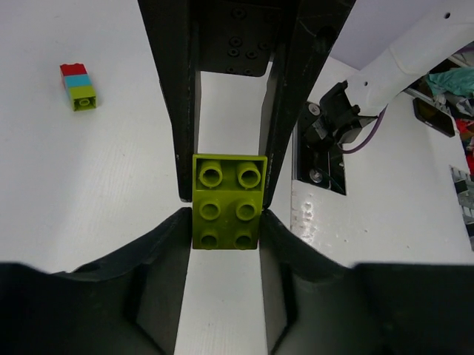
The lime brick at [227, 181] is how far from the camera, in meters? Maybe 0.12m.
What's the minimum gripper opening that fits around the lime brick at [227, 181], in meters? Just about 0.03m.
